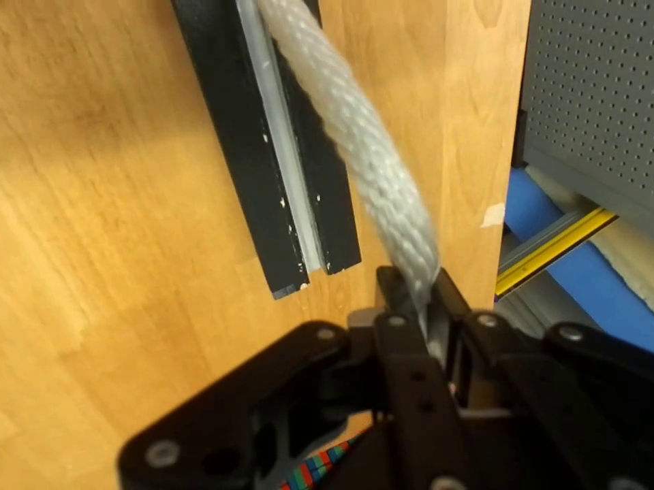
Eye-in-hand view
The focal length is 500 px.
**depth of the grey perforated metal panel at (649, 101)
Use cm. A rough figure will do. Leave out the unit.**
86

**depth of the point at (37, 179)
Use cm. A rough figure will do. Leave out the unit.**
29

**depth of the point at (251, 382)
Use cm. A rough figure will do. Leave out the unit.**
10

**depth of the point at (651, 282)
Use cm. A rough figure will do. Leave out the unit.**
101

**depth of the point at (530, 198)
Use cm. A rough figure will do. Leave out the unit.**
122

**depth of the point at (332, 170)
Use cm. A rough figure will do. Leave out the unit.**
30

